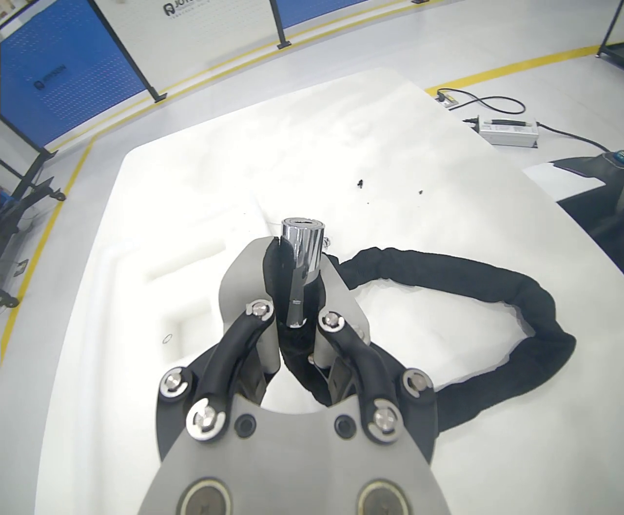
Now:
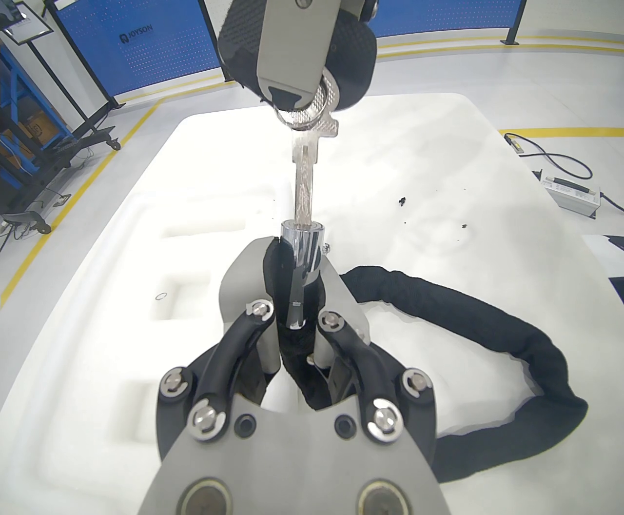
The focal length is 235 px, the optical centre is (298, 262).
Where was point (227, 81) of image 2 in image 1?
[157, 101]
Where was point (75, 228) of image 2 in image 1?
[43, 292]
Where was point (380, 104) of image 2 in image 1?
[316, 94]
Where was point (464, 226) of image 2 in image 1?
[420, 192]
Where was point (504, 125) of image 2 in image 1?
[434, 82]
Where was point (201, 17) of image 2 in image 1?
[113, 44]
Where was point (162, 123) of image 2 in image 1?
[101, 161]
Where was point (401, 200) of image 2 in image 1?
[359, 182]
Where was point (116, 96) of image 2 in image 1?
[46, 146]
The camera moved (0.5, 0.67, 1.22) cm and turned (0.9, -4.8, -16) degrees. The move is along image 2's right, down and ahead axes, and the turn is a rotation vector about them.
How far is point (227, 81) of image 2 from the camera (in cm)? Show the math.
In image 1: (157, 101)
Lens distortion: too large to triangulate
Estimated depth ≈ 251.3 cm
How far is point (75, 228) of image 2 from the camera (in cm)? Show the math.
In image 1: (43, 292)
Lens distortion: too large to triangulate
Estimated depth ≈ 141.4 cm
